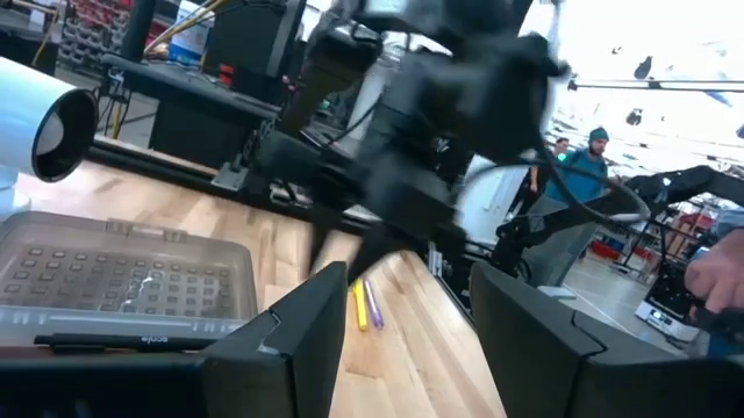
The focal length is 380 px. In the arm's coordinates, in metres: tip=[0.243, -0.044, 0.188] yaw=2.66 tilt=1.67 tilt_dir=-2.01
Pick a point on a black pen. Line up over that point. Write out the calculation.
Black pen: pixel (63, 341)
Spot straight below the gripper: below the picture
Gap right in the picture ~ -0.185 m
Gap up in the picture ~ 0.139 m
Picture right, in the arm's axes = (cos(yaw), sin(yaw)) = (cos(2.66), sin(2.66)) = (-0.886, 0.463)
Picture up, in the arm's axes = (-sin(yaw), cos(yaw)) = (-0.463, -0.886)
Move = gap right * picture right + gap up * picture up = -0.185 * (-0.886, 0.463) + 0.139 * (-0.463, -0.886) = (0.100, -0.209) m
Target = tip + move = (0.243, -0.044) + (0.100, -0.209) = (0.343, -0.253) m
Length of the move = sqrt(0.100**2 + (-0.209)**2) = 0.232 m
Lined up to begin with (within 0.02 m)? 0.232 >= 0.02, so no
